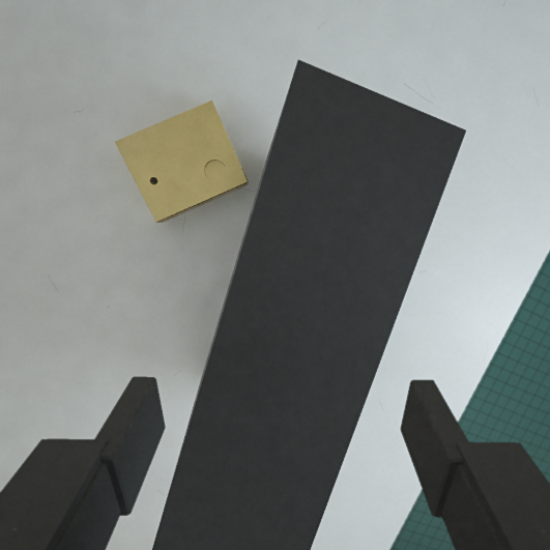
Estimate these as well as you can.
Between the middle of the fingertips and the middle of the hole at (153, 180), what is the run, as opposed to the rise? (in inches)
4
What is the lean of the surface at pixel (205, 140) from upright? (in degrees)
90
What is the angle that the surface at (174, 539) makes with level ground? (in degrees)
0
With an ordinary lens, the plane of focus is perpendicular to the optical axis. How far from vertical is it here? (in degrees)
81
